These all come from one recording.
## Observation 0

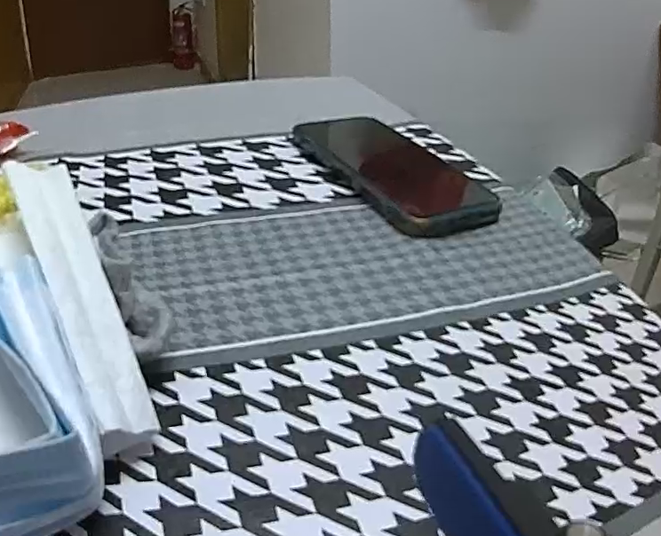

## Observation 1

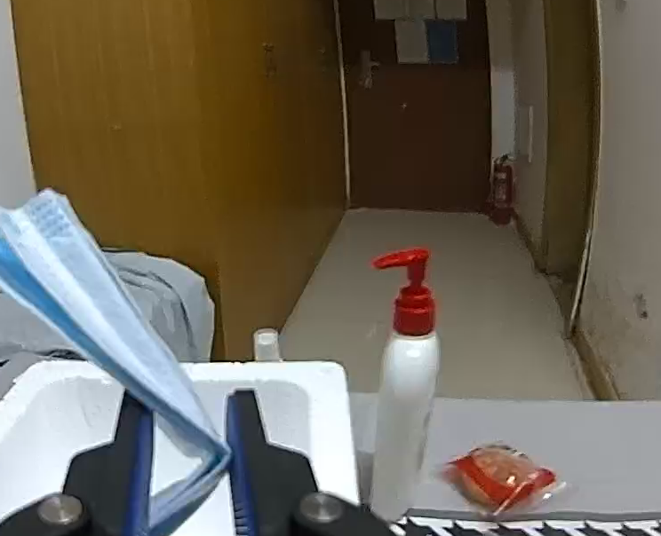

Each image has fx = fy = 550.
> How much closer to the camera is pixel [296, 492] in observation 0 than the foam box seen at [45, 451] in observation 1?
0.08 meters
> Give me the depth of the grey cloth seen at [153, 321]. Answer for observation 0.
Approx. 0.20 meters
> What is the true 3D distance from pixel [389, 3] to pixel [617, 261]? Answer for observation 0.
Approx. 1.13 meters
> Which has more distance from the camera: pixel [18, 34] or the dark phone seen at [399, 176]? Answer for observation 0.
Pixel [18, 34]
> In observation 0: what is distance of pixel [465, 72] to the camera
Approx. 1.47 meters
